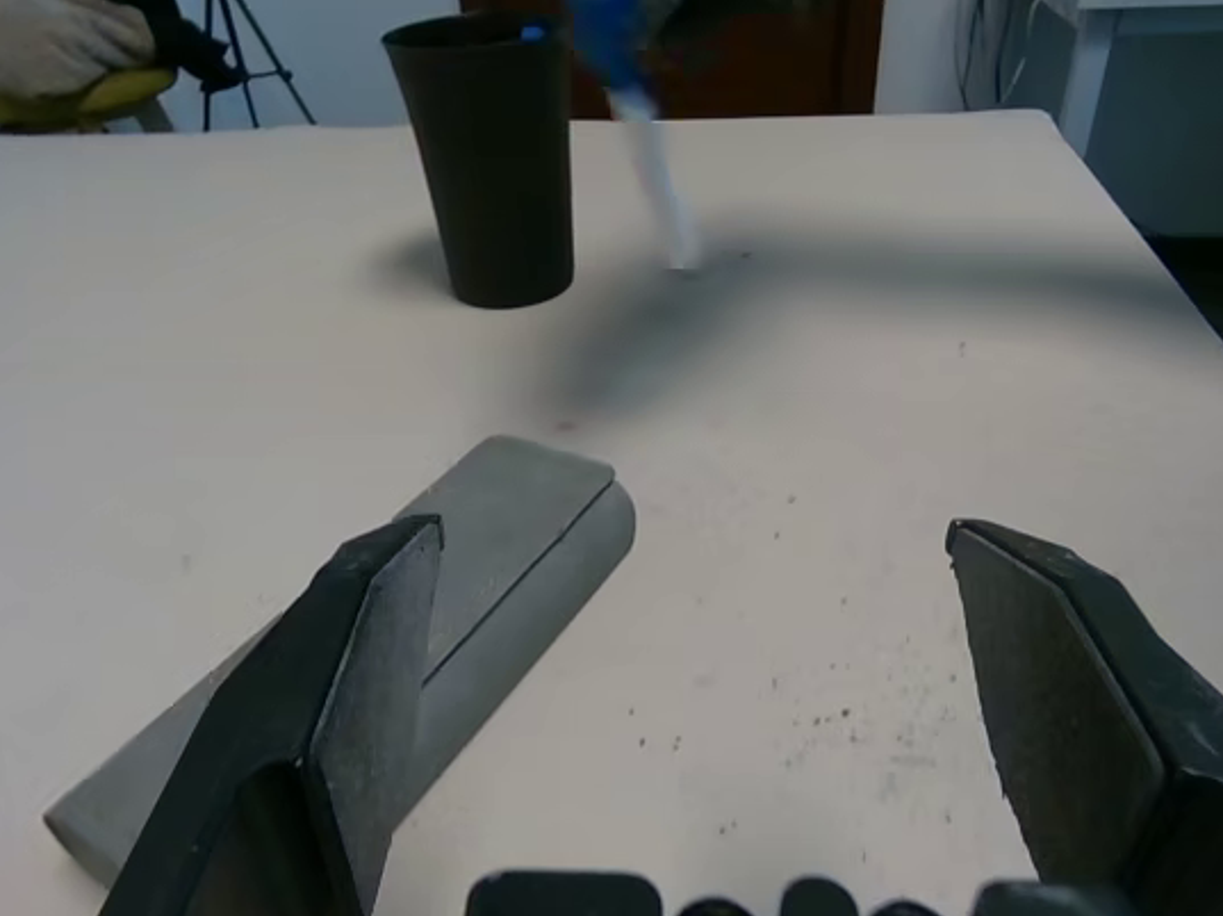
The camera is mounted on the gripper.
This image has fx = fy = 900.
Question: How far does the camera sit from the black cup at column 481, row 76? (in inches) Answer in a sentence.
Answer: From the viewpoint of this photo, the black cup at column 481, row 76 is 13.5 inches away.

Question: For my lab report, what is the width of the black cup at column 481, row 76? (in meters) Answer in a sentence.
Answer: The real-world width of the black cup at column 481, row 76 is close to 0.063 meters.

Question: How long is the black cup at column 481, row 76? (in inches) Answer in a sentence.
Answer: A ruler laid along the black cup at column 481, row 76 would read about 5.2 inches.

